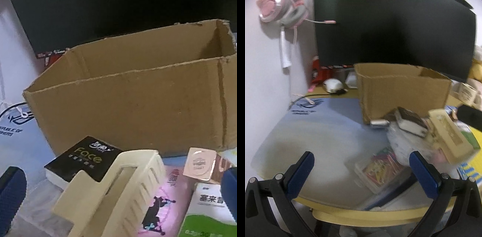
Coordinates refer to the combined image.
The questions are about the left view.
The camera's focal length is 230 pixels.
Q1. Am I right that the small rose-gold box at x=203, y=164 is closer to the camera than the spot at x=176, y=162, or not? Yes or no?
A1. yes

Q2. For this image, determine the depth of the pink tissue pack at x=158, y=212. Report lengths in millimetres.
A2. Roughly 153 millimetres from the viewpoint.

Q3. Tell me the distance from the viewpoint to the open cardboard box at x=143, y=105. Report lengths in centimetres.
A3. It's about 20.0 centimetres away.

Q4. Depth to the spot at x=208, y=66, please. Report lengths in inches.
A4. It's about 6.4 inches away.

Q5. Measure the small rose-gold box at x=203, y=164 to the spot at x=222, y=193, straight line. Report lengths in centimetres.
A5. It's about 4.3 centimetres.

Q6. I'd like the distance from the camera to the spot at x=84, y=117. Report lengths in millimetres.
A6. I'd say 227 millimetres.

